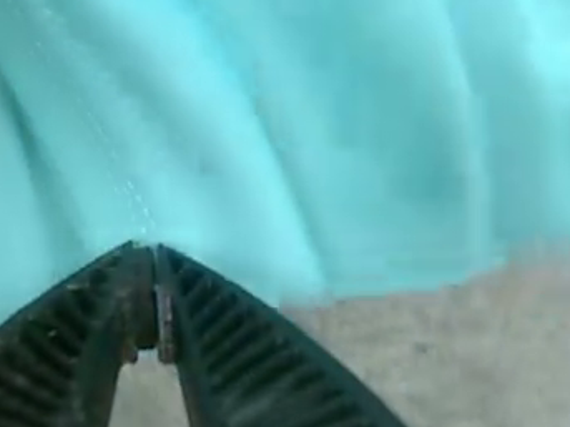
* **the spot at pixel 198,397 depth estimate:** 9.9 centimetres
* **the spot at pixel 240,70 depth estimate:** 13.7 centimetres
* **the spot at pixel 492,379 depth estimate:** 17.7 centimetres
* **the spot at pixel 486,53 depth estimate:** 14.5 centimetres
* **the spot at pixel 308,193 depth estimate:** 14.7 centimetres
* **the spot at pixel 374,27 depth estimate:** 13.8 centimetres
